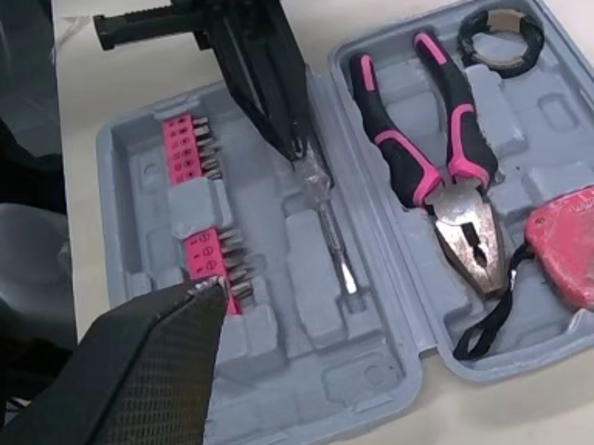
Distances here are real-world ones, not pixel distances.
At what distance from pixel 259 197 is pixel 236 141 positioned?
0.039m

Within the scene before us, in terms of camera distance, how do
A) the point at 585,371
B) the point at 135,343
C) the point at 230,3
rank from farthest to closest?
the point at 230,3, the point at 585,371, the point at 135,343

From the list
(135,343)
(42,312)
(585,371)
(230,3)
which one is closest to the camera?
(135,343)

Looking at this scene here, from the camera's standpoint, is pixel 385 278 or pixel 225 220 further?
pixel 225 220

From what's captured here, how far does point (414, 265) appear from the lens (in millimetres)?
254

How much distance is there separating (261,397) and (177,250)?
0.274 feet

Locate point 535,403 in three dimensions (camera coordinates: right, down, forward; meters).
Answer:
(0.092, 0.070, 0.225)

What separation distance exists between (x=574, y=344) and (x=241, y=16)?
0.194 meters

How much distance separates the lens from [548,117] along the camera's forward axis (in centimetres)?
28.3

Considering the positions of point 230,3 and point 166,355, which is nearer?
point 166,355

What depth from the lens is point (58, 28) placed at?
42.5 cm

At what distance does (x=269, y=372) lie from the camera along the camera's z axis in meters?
0.253

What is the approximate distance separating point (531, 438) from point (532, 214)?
9.2 cm

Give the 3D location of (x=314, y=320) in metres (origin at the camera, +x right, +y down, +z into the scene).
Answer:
(0.007, 0.040, 0.253)

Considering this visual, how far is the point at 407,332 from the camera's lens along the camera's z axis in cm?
23.8

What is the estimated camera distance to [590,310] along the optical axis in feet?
0.730

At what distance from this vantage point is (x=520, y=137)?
0.276 m

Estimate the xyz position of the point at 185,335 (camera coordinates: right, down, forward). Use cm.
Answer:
(-1.5, 1.5, 8.4)

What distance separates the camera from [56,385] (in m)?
0.067

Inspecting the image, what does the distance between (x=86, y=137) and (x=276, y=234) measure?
0.473 feet

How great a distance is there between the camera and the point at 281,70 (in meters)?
0.268

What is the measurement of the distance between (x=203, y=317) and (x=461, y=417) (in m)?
0.169

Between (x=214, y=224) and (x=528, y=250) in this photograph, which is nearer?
(x=528, y=250)
